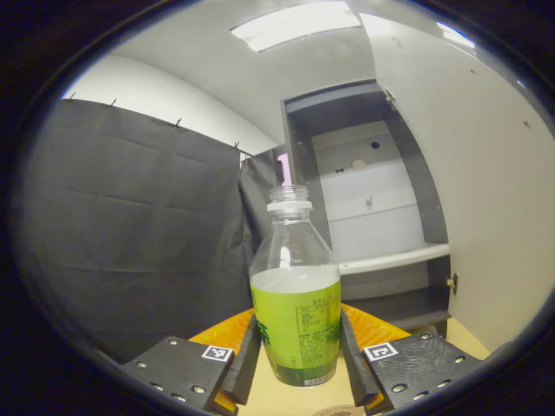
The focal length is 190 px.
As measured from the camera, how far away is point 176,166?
3.504 ft

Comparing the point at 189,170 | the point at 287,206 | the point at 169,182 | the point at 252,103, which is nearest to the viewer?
the point at 287,206

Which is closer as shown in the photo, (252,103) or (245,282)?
(245,282)

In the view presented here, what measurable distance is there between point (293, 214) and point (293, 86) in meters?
2.432

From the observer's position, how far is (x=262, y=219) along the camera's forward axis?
4.323 feet

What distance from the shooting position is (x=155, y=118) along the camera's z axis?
995mm

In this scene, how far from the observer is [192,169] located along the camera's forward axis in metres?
1.175

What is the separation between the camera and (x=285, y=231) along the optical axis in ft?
0.390

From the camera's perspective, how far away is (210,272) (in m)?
1.017

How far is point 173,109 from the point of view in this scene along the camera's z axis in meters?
1.339

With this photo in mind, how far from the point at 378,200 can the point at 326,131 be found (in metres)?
0.437

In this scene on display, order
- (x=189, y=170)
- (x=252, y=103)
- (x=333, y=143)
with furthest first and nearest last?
(x=252, y=103), (x=189, y=170), (x=333, y=143)

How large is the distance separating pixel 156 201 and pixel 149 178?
0.167m

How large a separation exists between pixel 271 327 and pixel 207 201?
47.61 inches

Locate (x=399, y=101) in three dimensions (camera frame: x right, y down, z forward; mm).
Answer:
(351, -364, 373)

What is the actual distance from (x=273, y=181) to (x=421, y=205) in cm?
107.6

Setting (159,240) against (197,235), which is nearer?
(159,240)

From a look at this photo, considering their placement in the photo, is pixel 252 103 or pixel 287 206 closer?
pixel 287 206

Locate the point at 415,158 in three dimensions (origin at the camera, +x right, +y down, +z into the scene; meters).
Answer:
(0.441, -0.185, 0.457)

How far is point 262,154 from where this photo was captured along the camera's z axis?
1596 millimetres

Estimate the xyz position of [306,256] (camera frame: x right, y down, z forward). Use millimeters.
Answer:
(18, 34, 108)

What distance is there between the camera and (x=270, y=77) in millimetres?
1649

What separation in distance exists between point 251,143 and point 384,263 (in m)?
2.348
